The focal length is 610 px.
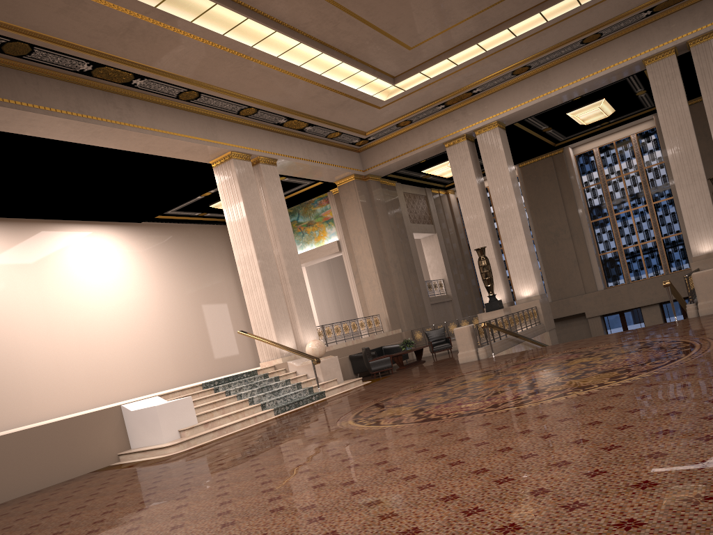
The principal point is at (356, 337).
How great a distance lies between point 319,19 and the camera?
39.9 feet

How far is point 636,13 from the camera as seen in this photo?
1506cm

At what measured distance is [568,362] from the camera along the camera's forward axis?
9.30 metres

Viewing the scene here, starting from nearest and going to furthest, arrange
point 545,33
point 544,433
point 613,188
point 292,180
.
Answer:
point 544,433 < point 545,33 < point 292,180 < point 613,188

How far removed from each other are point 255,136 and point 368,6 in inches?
196

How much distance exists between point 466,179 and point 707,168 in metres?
9.09

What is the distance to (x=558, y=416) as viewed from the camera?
547 cm

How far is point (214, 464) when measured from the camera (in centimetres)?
772

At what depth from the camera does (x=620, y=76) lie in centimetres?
1679

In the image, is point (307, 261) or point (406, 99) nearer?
point (406, 99)

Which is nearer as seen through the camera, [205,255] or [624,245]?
[205,255]

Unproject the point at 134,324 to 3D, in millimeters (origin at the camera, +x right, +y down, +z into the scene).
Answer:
(-6734, -394, 18628)

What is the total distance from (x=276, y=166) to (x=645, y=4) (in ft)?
32.6

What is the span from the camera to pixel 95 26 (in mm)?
10422

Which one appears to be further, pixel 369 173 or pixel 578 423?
pixel 369 173

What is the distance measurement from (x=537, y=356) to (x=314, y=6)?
7.84 m

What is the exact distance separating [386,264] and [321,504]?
1664 centimetres

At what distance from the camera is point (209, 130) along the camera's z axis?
14.6 meters

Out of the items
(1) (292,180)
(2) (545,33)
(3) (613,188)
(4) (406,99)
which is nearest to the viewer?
(2) (545,33)

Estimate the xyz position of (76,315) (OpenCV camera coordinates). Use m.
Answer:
(-7.80, -0.61, 17.11)

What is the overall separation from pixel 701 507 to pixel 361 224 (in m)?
18.0

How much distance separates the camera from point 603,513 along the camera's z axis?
2966 millimetres

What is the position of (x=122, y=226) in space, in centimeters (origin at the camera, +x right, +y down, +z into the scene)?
(-725, -344, 1898)
